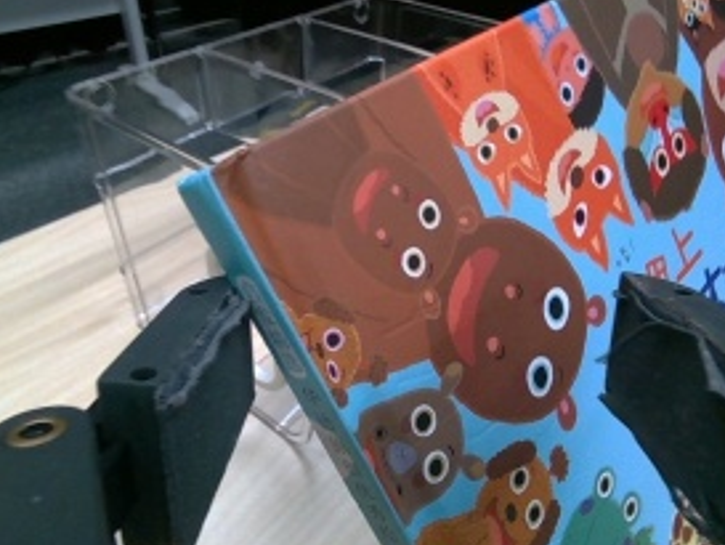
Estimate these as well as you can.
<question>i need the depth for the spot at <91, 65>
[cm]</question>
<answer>215.6 cm</answer>
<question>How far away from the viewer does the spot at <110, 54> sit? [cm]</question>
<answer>225.5 cm</answer>
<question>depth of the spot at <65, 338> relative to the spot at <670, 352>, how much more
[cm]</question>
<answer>25.3 cm</answer>
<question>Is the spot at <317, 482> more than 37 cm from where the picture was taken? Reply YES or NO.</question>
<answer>NO</answer>
